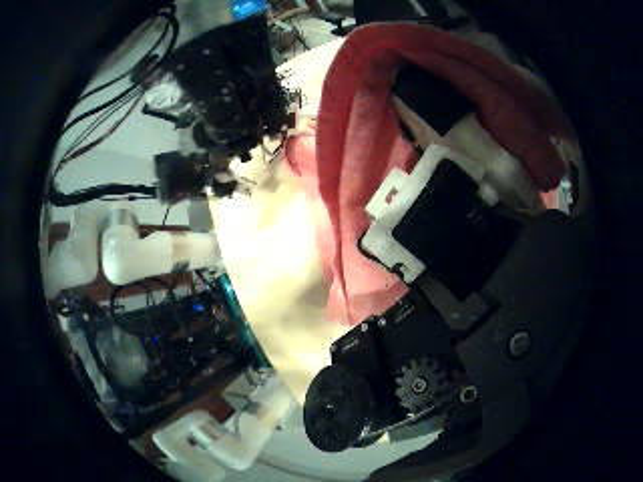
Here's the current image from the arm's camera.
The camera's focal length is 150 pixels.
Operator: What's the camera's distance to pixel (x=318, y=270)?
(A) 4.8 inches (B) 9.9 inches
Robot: B
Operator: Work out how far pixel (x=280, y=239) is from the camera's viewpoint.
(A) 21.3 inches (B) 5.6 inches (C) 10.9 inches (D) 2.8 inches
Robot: C
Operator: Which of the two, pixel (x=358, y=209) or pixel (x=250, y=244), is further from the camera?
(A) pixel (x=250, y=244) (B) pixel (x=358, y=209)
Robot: A
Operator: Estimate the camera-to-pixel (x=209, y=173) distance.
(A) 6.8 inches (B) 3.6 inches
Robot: A
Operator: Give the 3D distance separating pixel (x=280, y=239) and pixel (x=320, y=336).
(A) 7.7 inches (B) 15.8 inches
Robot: A
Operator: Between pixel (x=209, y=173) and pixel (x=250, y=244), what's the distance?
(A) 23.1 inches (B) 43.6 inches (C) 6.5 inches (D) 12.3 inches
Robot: C
